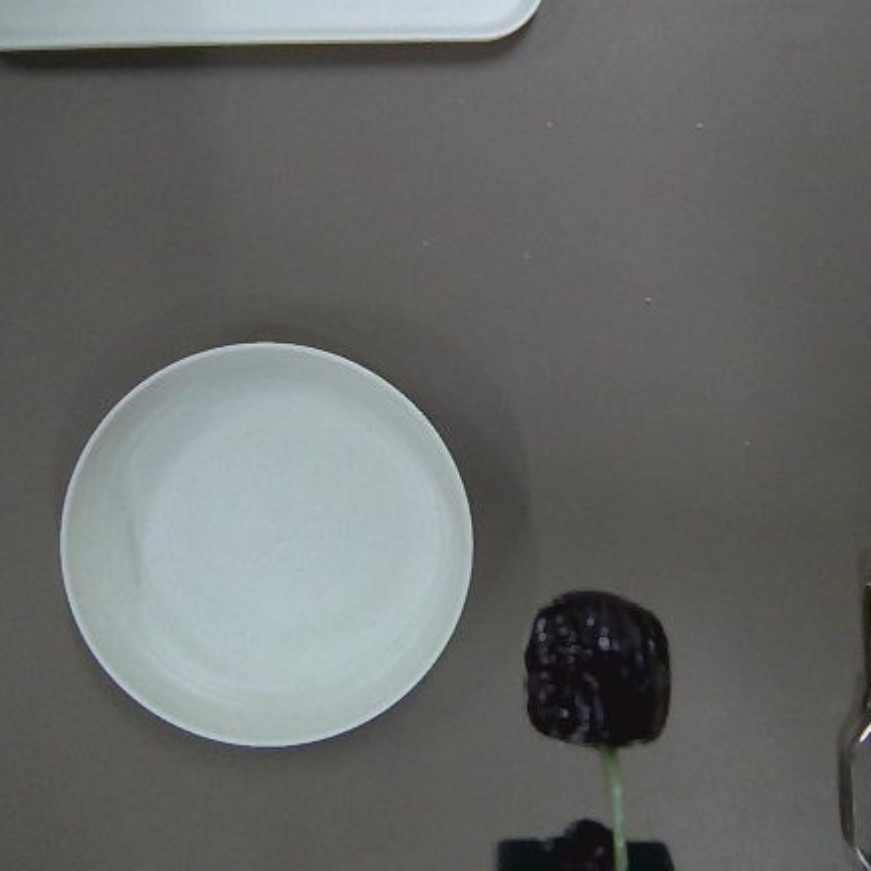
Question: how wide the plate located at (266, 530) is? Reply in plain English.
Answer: I'd estimate 20cm.

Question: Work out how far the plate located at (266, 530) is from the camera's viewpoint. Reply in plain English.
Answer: I'd say 47cm.

